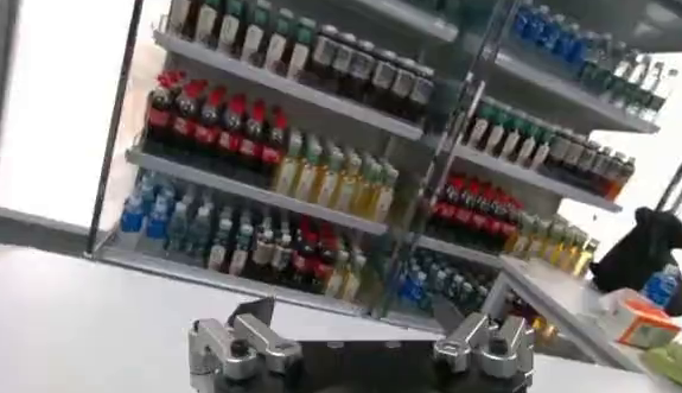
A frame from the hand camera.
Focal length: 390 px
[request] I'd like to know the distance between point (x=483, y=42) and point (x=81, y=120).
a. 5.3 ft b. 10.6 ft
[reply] a
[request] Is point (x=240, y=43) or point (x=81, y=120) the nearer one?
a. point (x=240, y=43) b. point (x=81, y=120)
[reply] a
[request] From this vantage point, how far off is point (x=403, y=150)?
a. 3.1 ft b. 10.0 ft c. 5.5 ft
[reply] c
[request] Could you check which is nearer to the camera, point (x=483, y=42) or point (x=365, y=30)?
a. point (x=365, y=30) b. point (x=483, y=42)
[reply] b
